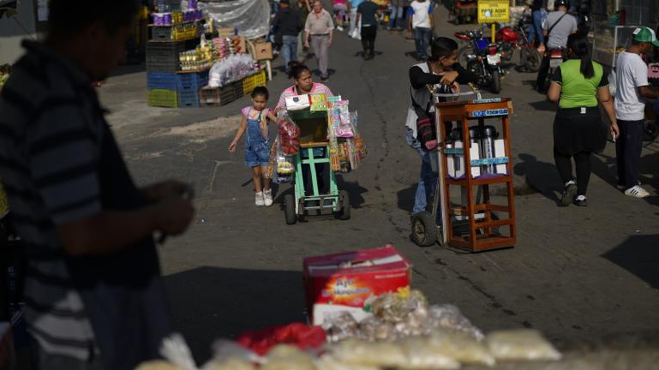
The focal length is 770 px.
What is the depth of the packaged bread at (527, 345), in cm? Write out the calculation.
Opposite edges: (486, 346), (554, 346)
True size ≈ 24.9 cm
Size in the image = 554 - 486 = 68 px
Depth = focal length × true size / size in the image = 770 × 24.9 / 68 = 282.0 cm
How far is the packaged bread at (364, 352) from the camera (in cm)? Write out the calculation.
Opposite edges: (330, 353), (407, 357)
True size ≈ 28.0 cm
Size in the image = √((407 - 330)² + (357 - 353)²) = 77 px
Depth = focal length × true size / size in the image = 770 × 28.0 / 77 = 280.0 cm
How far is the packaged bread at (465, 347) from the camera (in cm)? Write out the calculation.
Opposite edges: (429, 337), (495, 362)
True size ≈ 25.6 cm
Size in the image = √((495 - 429)² + (362 - 337)²) = 71 px
Depth = focal length × true size / size in the image = 770 × 25.6 / 71 = 277.6 cm
